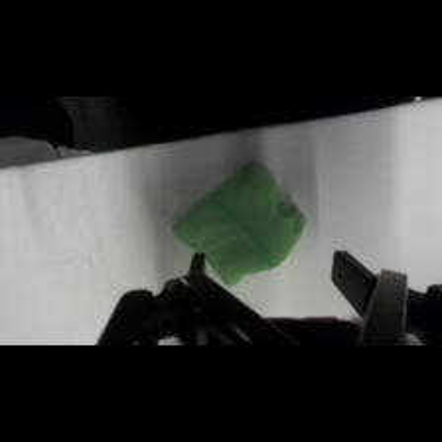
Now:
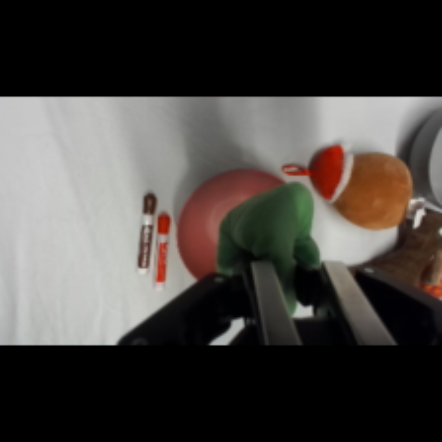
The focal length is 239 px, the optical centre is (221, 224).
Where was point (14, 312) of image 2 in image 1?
out of view
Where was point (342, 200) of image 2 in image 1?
out of view
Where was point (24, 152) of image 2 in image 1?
out of view
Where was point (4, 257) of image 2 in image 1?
out of view
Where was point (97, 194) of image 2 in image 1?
out of view
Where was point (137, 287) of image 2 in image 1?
out of view
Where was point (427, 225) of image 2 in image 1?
out of view
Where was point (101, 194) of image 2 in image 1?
out of view
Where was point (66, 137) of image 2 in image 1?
out of view
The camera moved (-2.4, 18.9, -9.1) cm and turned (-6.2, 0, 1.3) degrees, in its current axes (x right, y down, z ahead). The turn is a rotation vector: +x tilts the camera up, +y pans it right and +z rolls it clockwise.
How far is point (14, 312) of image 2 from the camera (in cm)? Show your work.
Same point in image 1: out of view, so can't triangulate
Depth by eye ~ 37.8 cm
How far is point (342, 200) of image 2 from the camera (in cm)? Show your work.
Same point in image 1: out of view, so can't triangulate
Depth by eye ~ 32.2 cm
